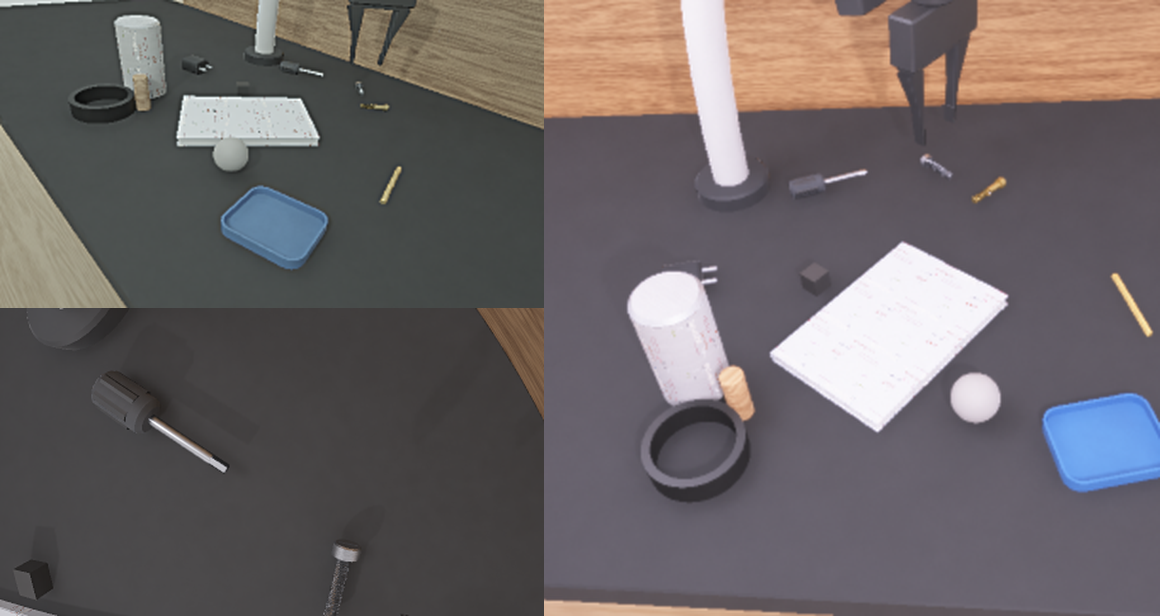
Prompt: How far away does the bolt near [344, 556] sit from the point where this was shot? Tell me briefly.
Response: The depth is 17.6 centimetres.

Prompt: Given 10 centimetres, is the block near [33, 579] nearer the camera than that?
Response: no

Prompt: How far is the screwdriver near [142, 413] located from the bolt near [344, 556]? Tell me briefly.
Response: Approximately 12.9 centimetres.

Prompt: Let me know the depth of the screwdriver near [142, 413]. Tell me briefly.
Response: It's roughly 18.2 centimetres from the lens.

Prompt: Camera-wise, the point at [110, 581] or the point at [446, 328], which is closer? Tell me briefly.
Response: The nearer one is the point at [446, 328].

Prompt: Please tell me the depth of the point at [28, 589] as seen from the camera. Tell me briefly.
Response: I'd estimate 21.7 centimetres.

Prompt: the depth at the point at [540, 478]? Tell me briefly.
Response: Depth: 16.4 centimetres.

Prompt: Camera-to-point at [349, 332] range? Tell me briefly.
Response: About 17.7 centimetres.

